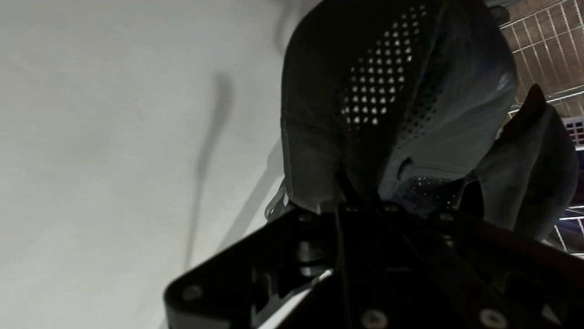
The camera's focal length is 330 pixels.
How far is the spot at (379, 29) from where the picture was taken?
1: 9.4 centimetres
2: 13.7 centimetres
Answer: 2
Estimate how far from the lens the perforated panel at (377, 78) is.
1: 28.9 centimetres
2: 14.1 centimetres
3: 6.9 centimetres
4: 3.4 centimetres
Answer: 2
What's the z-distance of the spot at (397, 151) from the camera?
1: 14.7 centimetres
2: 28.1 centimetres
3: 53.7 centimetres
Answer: 1
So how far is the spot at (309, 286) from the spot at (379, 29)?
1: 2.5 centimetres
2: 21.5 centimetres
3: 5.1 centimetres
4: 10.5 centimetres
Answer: 4
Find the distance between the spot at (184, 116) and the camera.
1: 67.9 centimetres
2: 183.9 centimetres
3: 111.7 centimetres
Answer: 1
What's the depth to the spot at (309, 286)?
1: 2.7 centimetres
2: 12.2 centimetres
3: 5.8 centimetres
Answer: 2
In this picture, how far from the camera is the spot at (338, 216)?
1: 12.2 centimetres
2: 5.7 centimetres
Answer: 1
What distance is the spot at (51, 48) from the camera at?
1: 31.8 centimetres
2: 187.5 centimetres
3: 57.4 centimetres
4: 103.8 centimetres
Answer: 3
